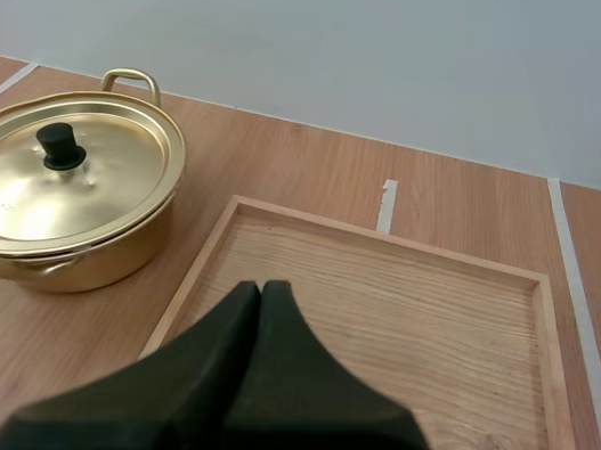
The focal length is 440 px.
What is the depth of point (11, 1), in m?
0.485
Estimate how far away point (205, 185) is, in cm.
41.4
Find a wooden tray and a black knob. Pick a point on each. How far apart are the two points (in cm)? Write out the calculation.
Wooden tray: pixel (448, 330), depth ≈ 31.7 cm
Black knob: pixel (65, 154), depth ≈ 30.3 cm
Gap in the image plane ≈ 29.7 cm
Depth gap = 31.7 - 30.3 = 1.4 cm
Distance = √(gap in the image plane² + depth gap²) = √(29.7² + 1.4²) = 29.7 cm
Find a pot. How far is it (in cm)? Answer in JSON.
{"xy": [63, 181], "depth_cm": 30.0}
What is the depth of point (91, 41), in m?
0.496
